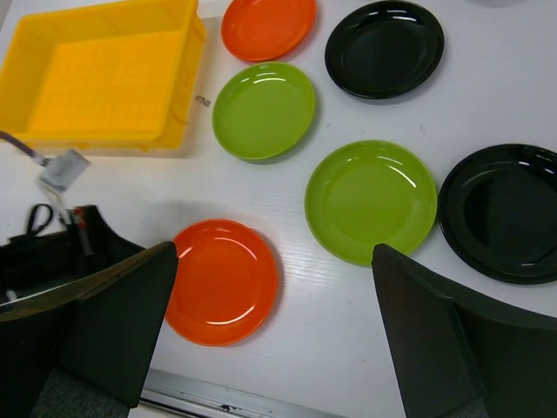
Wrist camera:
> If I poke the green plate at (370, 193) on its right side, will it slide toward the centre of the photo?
yes
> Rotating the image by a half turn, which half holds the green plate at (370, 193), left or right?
left
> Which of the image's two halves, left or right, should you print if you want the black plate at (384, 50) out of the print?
left
